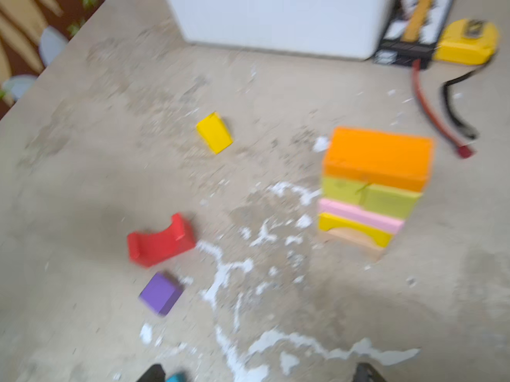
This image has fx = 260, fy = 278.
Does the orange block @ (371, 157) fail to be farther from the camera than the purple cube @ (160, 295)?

Yes.

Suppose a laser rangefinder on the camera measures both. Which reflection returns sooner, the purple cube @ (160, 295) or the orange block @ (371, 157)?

The orange block.

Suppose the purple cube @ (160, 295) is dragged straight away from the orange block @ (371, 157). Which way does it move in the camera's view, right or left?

Left.

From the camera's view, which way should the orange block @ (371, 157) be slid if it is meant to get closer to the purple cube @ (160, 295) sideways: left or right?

Left.

